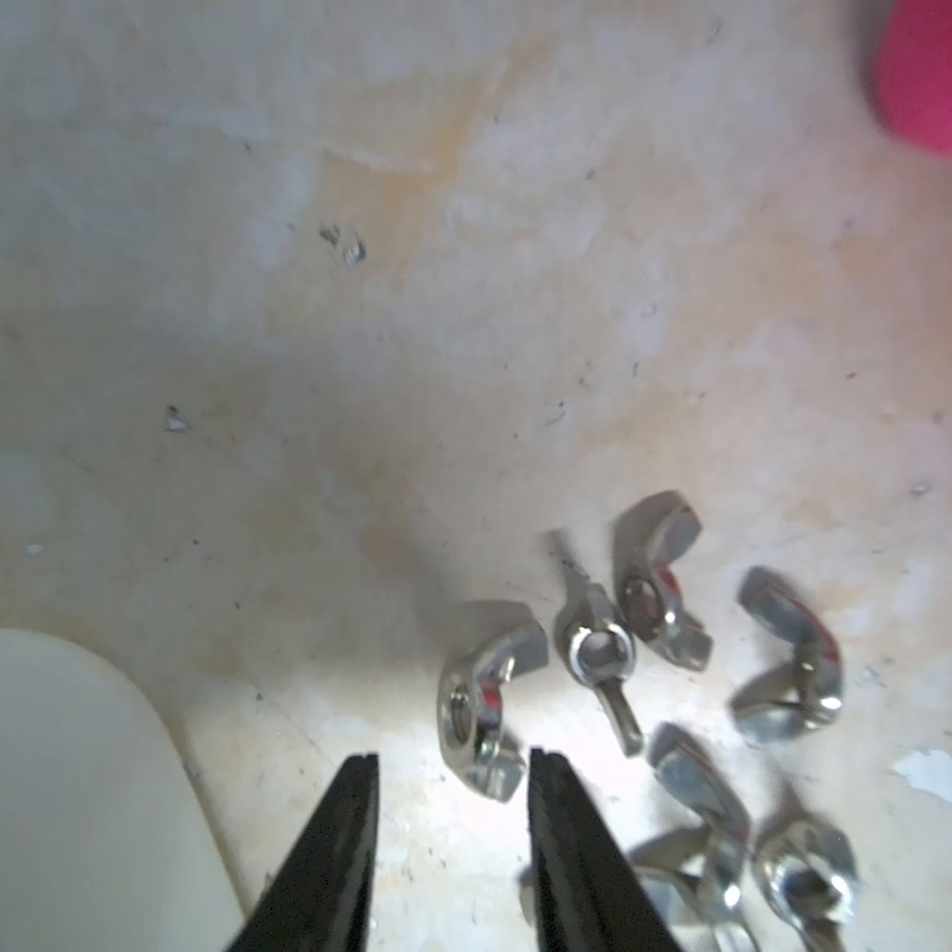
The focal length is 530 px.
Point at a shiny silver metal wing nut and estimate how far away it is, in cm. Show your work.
Pixel: (479, 748)
Edges: (469, 787), (501, 635)
Apparent size = sqrt((501 - 469)**2 + (787 - 635)**2) = 155 px
Physical size ~ 3.5 cm
Distance from the camera = focal length * physical size / apparent size = 530 * 3.5 / 155 = 12.0 cm
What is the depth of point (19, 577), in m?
0.126
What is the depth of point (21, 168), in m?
0.118
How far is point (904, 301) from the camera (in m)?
0.112
